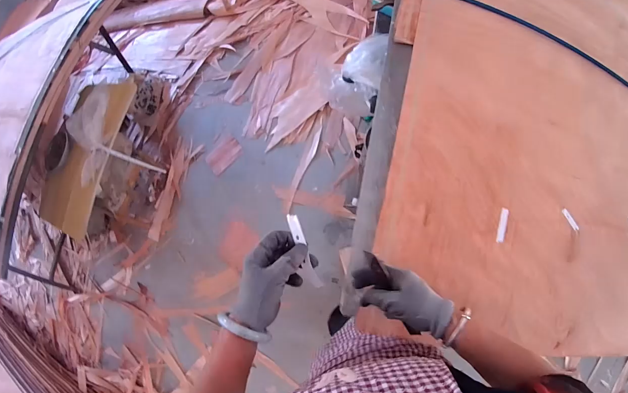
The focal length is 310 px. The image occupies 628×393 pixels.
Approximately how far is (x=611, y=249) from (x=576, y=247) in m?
0.109

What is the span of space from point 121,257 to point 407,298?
5.313 feet

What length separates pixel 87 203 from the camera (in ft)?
2.957

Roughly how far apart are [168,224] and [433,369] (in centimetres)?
146.9

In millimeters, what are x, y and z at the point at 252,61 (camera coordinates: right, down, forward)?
(-366, -756, 1616)

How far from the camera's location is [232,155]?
1.480m

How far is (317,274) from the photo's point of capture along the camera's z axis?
1.267 m

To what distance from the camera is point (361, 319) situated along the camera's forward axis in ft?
1.571

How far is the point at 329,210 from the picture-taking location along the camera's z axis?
4.376 ft

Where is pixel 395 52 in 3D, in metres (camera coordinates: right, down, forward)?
(0.165, -0.312, 0.599)

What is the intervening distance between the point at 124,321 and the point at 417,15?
1.838 meters

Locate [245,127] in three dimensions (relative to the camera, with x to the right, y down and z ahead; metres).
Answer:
(-0.349, -0.347, 1.522)

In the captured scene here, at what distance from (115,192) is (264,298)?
105.6 cm

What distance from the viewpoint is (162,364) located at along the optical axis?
4.081 feet

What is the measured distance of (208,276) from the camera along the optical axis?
133.9cm

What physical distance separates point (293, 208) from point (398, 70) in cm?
89.3

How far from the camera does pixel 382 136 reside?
54.5 cm

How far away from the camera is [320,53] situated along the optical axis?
1578mm
